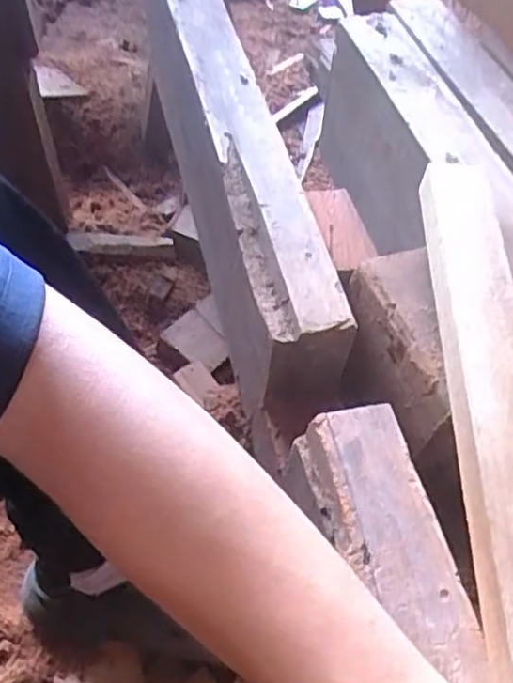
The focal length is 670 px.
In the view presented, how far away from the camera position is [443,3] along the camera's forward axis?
623mm

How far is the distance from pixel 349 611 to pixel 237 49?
0.49 metres

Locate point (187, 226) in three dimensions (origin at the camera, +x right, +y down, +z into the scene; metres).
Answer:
(-0.109, -0.180, 1.052)

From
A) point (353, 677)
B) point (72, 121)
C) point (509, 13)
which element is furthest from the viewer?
point (72, 121)

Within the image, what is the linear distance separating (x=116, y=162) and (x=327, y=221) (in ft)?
2.83

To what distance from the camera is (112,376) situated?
0.817ft

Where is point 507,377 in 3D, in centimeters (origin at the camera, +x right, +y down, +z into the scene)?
(12.7, 1.8, 34.4)

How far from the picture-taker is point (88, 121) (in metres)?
1.26

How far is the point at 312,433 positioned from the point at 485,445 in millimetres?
86

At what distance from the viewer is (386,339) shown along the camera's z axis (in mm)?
423

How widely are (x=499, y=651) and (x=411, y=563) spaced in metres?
0.05

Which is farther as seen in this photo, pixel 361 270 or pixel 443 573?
pixel 361 270

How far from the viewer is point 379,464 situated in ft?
1.11

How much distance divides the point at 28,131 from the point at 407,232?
51.6 cm

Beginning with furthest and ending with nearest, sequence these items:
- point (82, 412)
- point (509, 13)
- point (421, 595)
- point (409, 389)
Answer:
point (509, 13) > point (409, 389) > point (421, 595) > point (82, 412)

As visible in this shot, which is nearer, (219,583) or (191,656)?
(219,583)

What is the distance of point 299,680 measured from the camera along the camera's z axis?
0.21 m

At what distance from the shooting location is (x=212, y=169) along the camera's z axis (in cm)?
50.0

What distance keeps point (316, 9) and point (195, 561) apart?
1.58 m

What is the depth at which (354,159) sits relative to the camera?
0.62m

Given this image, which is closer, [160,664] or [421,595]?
[421,595]

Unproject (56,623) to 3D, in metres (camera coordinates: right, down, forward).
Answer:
(-0.195, 0.275, 0.636)

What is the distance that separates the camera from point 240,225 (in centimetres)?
45.5
